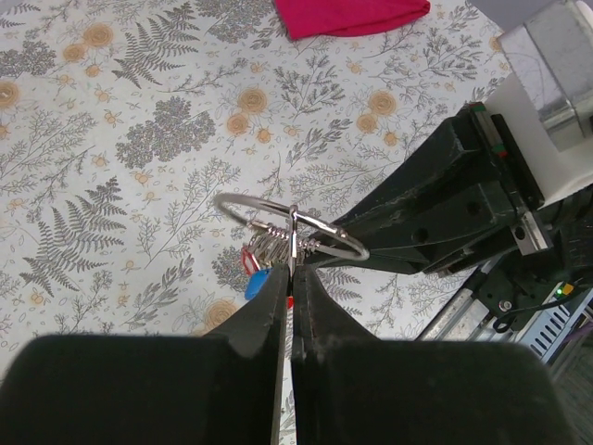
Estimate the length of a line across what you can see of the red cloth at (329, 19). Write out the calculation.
Actual size: about 19.8 cm
Edges: (283, 19), (414, 19)
Apparent size = 414 - 283 = 131 px
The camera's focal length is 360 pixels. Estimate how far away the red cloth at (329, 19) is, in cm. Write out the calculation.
Distance from the camera = focal length * actual size / apparent size = 360 * 19.8 / 131 = 54.4 cm
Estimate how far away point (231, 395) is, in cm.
4.2
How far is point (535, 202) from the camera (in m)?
0.161
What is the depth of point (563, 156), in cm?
14.5
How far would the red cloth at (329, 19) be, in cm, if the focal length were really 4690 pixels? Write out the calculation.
Distance from the camera = focal length * actual size / apparent size = 4690 * 19.8 / 131 = 708.9 cm
